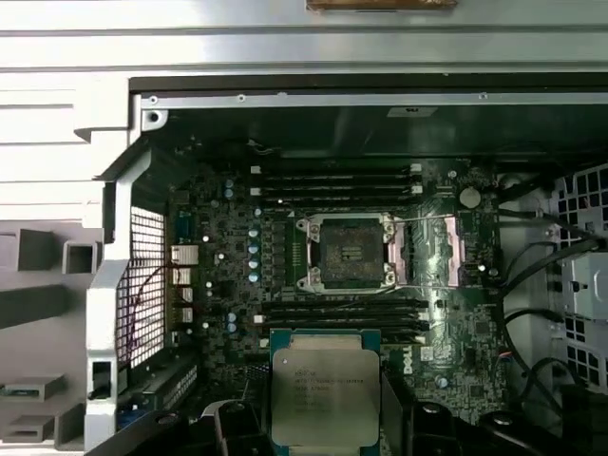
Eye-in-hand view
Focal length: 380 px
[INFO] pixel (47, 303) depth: 34 cm
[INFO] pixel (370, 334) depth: 16 cm
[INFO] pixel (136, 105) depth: 21 cm
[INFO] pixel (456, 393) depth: 35 cm
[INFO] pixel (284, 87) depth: 21 cm
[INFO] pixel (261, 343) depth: 33 cm
